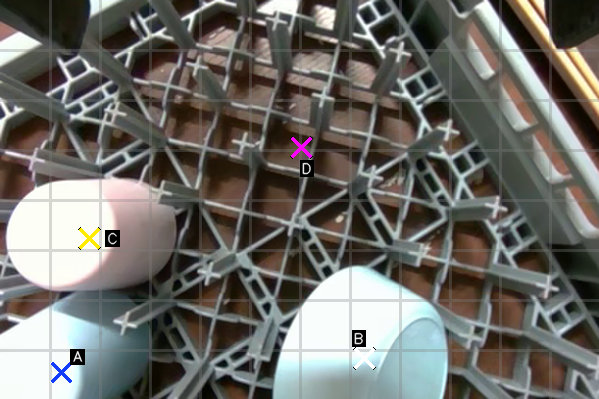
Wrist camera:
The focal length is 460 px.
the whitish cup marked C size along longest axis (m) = 0.100
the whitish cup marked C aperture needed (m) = 0.060
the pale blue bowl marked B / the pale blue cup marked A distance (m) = 0.156
